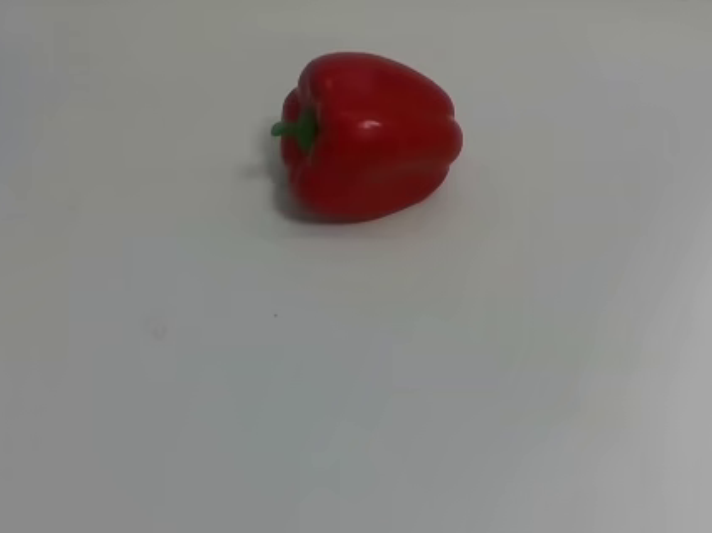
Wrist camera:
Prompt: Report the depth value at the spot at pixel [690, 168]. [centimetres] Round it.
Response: approx. 57 cm

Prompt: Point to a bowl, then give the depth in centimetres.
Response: I don't see any bowl in this image.

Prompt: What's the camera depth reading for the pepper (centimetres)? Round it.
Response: approx. 49 cm

